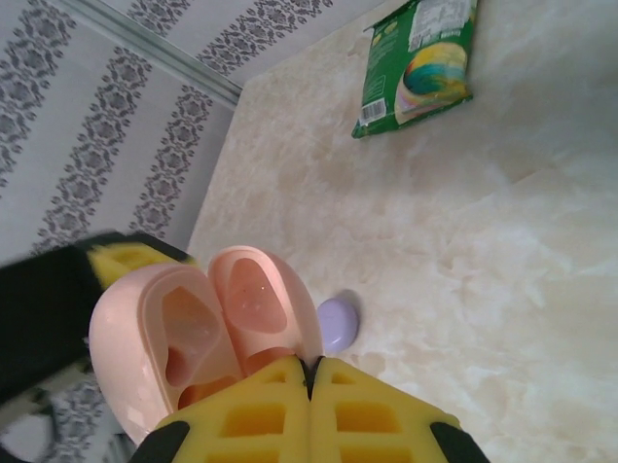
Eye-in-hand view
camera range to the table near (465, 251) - 28.7 cm
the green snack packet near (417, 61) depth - 35.4 cm
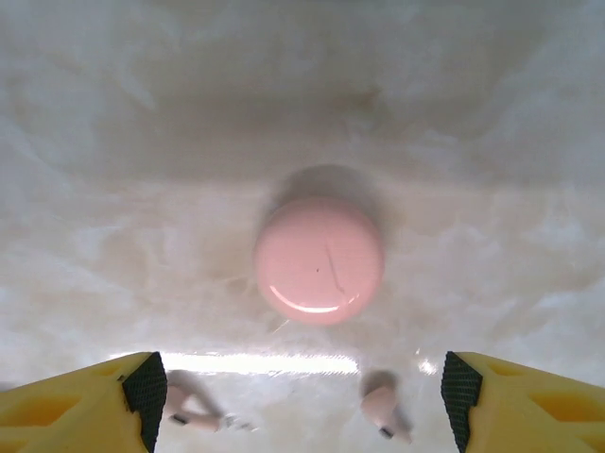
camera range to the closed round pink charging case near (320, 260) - 13.4 cm
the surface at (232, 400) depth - 16.9 cm
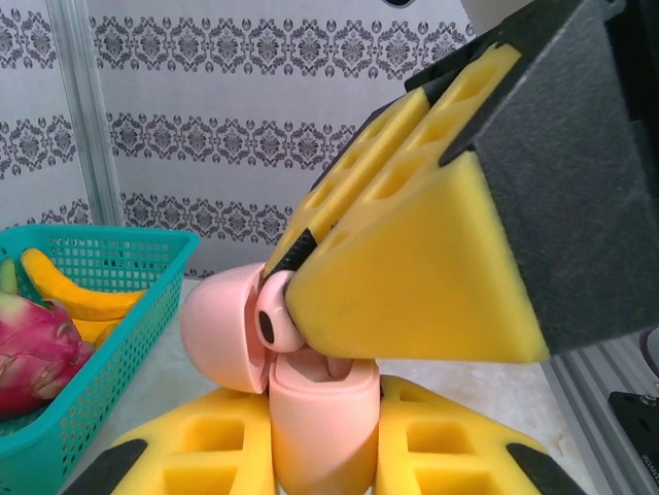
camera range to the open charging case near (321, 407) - 6.7 cm
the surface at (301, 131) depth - 60.1 cm
